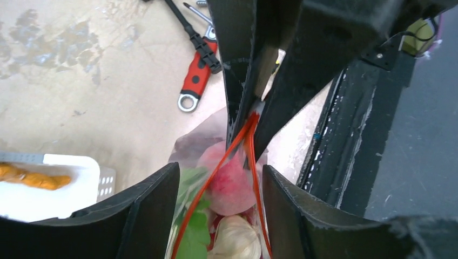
fingertip-to-screwdriver seen at (206,52) lateral offset - Left: 3.5 cm
the screwdriver seen at (206,52) forward separation from the fingertips along the gripper's axis - 26.9 cm
